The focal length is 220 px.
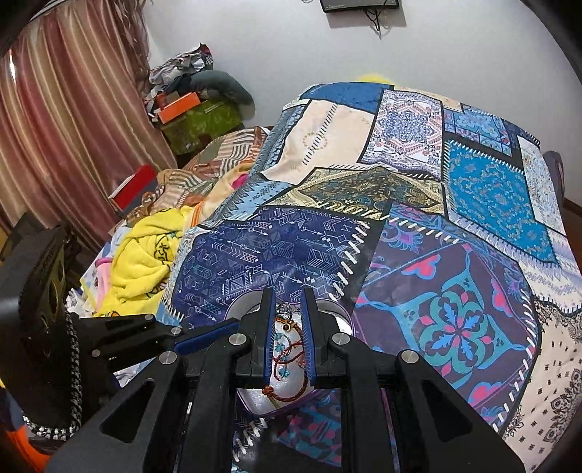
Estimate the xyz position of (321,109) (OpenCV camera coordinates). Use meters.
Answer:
(0.092, -0.318, 0.473)

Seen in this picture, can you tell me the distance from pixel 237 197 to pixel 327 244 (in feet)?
0.66

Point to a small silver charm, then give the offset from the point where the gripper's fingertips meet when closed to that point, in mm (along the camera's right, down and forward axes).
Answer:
[284, 310], offset (0, 19, 44)

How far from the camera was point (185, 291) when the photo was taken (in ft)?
0.79

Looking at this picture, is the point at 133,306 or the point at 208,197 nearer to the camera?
the point at 133,306

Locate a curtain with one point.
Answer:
[55,109]

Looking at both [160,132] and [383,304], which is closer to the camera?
[383,304]

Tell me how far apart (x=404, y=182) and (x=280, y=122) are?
35.5 cm

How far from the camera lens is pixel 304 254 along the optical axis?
0.696ft

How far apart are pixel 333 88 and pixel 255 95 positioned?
1110 millimetres

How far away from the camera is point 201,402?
4.8cm

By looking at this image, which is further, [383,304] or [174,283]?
[174,283]

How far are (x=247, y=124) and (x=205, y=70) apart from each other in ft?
1.90

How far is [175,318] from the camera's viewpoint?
0.24 m

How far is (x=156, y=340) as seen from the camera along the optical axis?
0.400 feet

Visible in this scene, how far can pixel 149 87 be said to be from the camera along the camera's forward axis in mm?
1363

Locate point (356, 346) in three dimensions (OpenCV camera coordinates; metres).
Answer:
(0.026, 0.038, 0.072)

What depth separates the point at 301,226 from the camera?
0.23m

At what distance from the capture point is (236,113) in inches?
58.64
